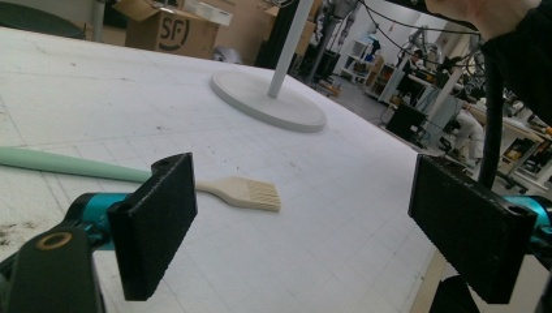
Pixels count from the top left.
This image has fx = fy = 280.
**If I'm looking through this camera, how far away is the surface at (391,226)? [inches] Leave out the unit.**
11.4

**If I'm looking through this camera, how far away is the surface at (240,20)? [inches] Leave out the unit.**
119.4

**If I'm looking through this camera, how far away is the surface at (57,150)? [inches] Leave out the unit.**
7.9

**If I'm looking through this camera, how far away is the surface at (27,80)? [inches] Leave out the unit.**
10.5

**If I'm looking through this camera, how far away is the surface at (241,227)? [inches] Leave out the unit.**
8.1

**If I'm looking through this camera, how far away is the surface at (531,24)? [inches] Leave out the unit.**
11.5

